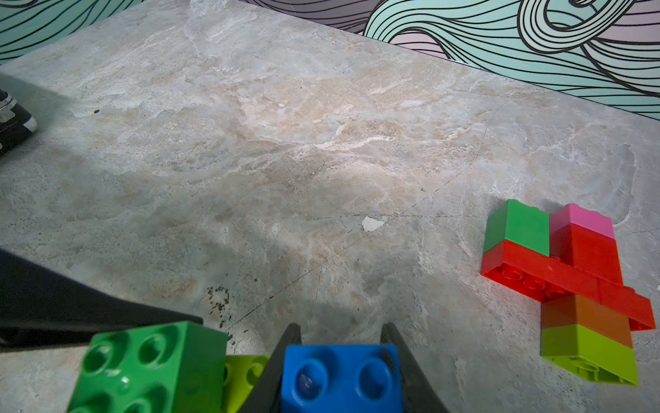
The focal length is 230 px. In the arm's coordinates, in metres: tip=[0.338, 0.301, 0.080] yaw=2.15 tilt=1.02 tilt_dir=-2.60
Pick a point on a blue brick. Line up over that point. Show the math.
Blue brick: at (341, 379)
Going straight down, the gripper lands at: (337, 336)
Gap right in the image: about 0.000 m
Gap up in the image: about -0.012 m
Image right, in the arm's axes = (cos(yaw), sin(yaw)) = (cos(2.15), sin(2.15)) = (-0.547, 0.837)
Image up, in the arm's axes = (-sin(yaw), cos(yaw)) = (-0.837, -0.547)
Move = gap right * image right + gap up * image up = 0.000 * (-0.547, 0.837) + (-0.012) * (-0.837, -0.547) = (0.010, 0.007) m
Goal = tip + move = (0.338, 0.301) + (0.010, 0.007) = (0.348, 0.308) m
Distance to move = sqrt(0.010^2 + 0.007^2) = 0.012 m
Already lined up (within 0.02 m)? 0.012 < 0.02, so yes
